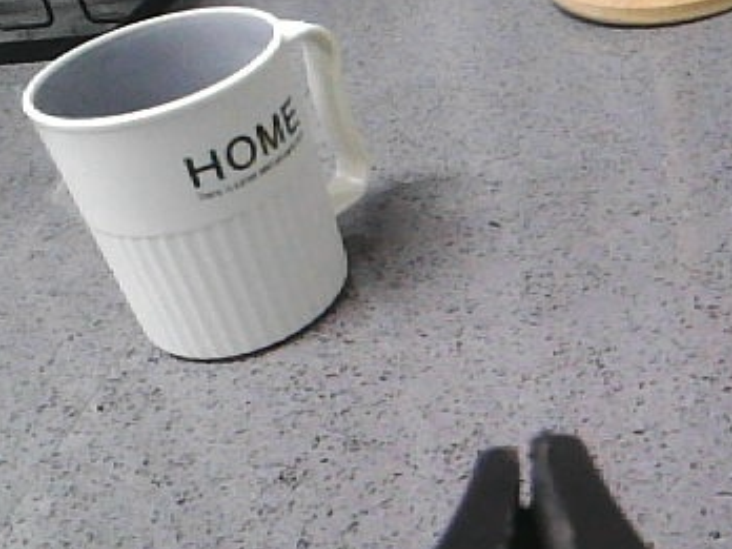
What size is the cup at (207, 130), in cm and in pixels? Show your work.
Actual span ~ 11.9 cm
Opposite edges: (147, 20), (312, 321)
Apparent span = sqrt((312 - 147)**2 + (321 - 20)**2) = 343 px
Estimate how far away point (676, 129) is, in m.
0.437
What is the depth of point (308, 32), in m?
0.369
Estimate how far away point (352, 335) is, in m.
0.355
